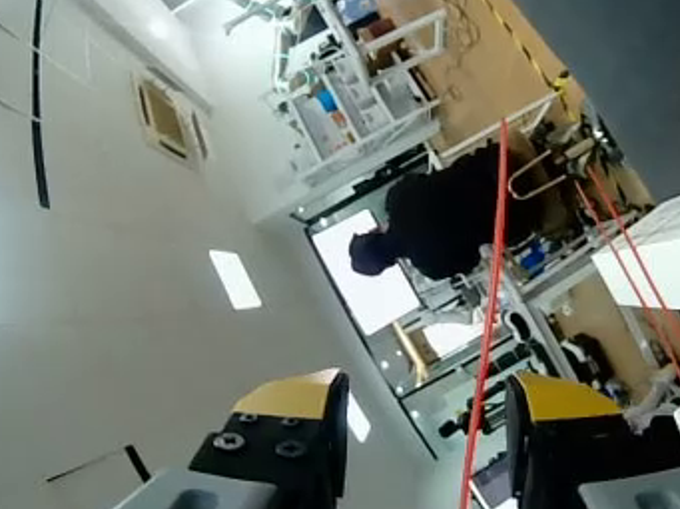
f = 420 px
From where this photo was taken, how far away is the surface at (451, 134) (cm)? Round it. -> It's 448 centimeters away.
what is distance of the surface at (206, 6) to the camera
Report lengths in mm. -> That's 5189 millimeters.
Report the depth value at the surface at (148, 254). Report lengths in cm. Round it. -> It's roughly 275 centimeters from the lens.
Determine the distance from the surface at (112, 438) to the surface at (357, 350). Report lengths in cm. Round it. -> Around 476 centimeters.
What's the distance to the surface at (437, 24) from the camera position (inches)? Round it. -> Close to 106 inches.
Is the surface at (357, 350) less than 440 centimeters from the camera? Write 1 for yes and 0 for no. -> 0
